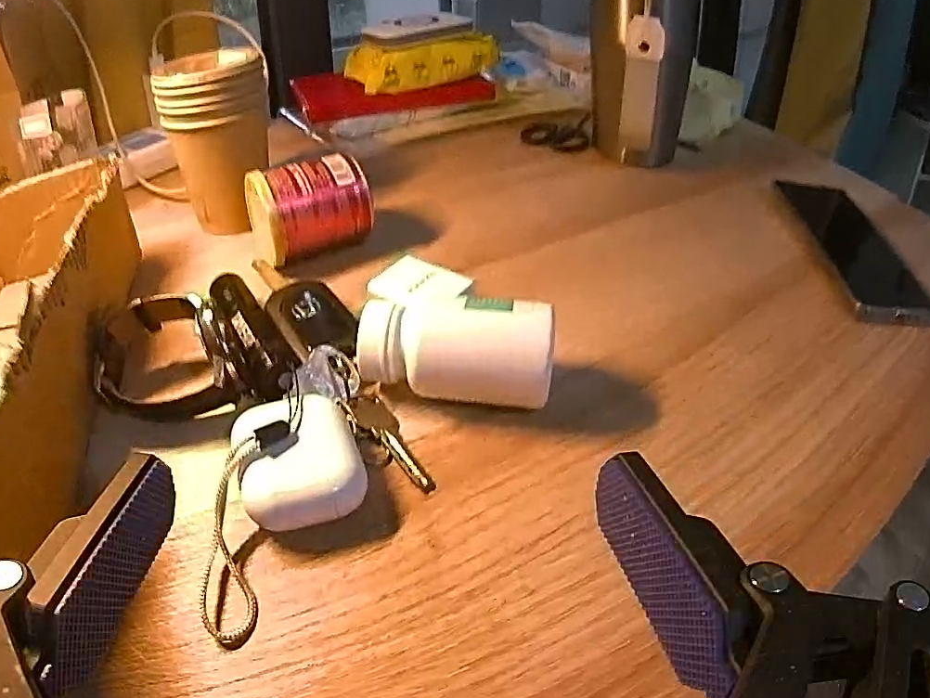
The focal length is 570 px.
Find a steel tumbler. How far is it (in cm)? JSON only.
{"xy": [639, 61], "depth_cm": 34.8}
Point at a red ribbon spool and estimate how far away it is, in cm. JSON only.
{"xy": [315, 205], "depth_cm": 29.9}
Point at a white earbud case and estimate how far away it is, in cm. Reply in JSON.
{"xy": [305, 465], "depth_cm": 18.5}
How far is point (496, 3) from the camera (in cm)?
206.0
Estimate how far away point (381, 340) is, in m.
0.219
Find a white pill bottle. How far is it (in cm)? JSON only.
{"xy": [468, 349], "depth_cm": 21.0}
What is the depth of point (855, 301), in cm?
24.6
